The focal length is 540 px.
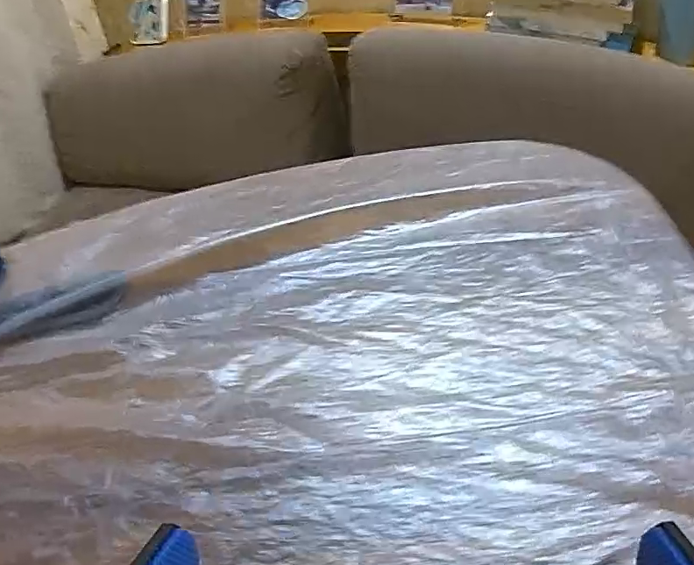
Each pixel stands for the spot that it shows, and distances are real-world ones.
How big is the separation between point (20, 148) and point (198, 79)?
65.9cm

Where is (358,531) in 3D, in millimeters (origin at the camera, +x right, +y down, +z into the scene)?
(2, 56, 114)

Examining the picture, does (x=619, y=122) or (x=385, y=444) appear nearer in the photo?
(x=385, y=444)

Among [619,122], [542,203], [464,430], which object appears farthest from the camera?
[619,122]

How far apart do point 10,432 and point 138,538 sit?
0.074 metres

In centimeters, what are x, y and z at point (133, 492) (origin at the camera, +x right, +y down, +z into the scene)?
(-6.0, 5.4, 13.2)

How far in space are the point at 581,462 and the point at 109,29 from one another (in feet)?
5.850

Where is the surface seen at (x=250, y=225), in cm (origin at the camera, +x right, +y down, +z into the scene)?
(-3.8, -2.3, 21.2)

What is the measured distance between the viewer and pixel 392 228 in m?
0.194

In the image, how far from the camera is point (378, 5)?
3.526ft

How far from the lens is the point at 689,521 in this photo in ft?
0.319

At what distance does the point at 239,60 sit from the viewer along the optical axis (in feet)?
3.308

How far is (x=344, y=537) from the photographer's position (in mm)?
113

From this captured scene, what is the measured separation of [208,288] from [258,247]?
2.4cm

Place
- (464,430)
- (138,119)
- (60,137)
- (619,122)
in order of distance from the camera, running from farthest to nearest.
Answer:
(60,137) > (138,119) > (619,122) > (464,430)

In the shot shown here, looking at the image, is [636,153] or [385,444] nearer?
[385,444]

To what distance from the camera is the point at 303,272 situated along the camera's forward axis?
18.5cm

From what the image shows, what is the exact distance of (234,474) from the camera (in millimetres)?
131

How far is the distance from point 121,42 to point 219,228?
159.3 centimetres

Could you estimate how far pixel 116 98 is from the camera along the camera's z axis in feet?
3.997

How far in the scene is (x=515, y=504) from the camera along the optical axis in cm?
11.2

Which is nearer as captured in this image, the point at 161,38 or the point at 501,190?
the point at 501,190

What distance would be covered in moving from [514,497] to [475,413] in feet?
0.083
